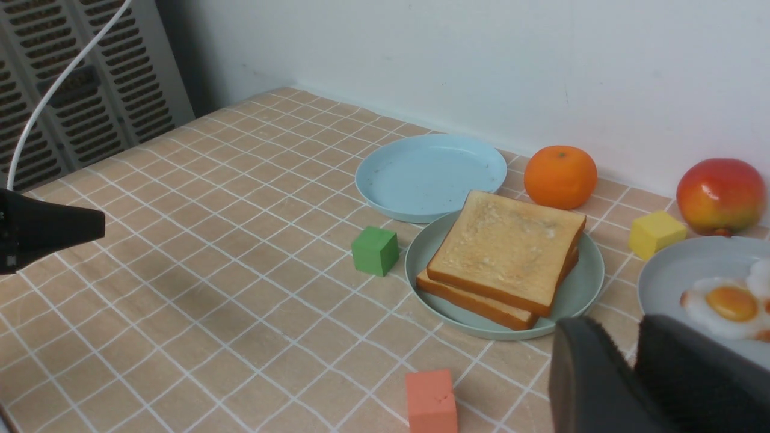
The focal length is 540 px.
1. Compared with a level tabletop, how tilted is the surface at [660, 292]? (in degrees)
10 deg.
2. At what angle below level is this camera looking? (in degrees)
36 deg.
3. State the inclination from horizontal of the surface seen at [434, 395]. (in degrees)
2 deg.
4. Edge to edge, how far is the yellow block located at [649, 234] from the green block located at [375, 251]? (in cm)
23 centimetres.
